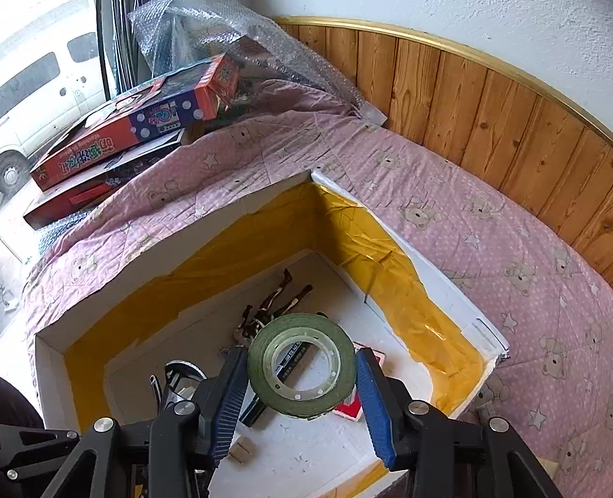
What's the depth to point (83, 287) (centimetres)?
32.3cm.
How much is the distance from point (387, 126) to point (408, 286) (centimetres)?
47.1cm.
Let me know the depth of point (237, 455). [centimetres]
20.0cm.
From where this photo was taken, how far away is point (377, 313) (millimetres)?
287mm.
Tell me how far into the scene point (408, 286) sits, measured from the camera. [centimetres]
21.7cm.
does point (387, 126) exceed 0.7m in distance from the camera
No.
